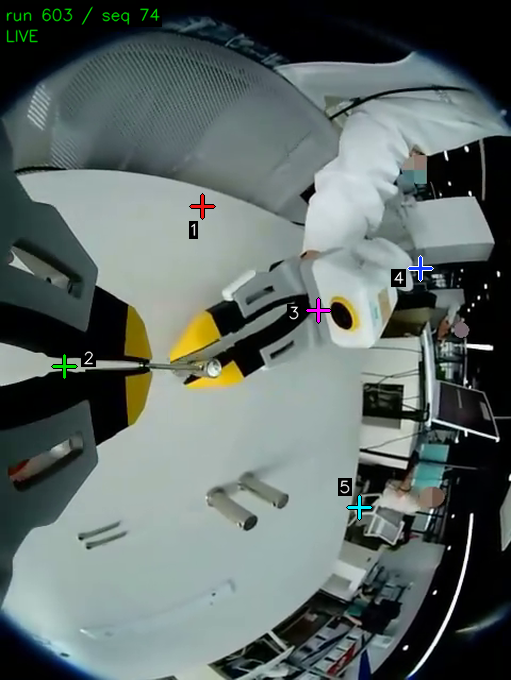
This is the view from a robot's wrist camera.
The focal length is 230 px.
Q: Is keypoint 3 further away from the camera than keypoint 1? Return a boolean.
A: False
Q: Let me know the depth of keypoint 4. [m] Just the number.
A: 3.57
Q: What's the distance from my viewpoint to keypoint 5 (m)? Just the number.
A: 1.93
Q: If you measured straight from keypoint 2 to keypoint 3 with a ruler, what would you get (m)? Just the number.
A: 0.21
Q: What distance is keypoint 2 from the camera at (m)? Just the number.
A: 0.13
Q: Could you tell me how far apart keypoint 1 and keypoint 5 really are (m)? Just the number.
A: 2.89
